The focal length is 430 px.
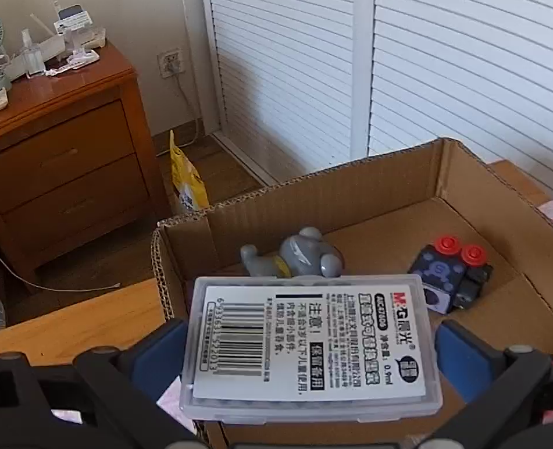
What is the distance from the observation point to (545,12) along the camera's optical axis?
1.228ft

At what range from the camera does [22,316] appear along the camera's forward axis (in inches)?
38.17

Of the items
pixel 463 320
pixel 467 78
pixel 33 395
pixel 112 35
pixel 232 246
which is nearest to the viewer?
pixel 33 395

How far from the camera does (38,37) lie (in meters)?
1.023

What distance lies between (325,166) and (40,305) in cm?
81.5

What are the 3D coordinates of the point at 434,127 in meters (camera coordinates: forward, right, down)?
(0.623, 0.240, -0.150)

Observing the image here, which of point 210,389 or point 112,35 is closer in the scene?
point 210,389

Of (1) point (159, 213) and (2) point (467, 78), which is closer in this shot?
(2) point (467, 78)

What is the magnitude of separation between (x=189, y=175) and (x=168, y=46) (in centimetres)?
62.8

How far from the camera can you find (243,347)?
0.140 metres

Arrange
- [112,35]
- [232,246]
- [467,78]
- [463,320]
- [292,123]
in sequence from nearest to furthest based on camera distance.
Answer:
[463,320]
[232,246]
[467,78]
[292,123]
[112,35]

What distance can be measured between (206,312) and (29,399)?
0.271ft

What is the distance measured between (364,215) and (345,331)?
0.740 feet

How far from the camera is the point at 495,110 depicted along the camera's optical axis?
0.505m

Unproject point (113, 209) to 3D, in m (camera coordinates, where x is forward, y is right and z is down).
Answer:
(1.072, -0.426, -0.039)

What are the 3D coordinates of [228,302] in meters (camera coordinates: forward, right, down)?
(0.151, -0.017, 0.027)

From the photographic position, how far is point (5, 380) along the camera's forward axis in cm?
7.9

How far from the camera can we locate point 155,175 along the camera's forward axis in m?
1.085

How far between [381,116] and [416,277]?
0.615 metres

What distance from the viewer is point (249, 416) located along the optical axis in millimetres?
127

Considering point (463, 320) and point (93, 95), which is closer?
point (463, 320)

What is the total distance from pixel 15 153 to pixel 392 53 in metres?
0.791

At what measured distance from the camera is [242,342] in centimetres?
14.1
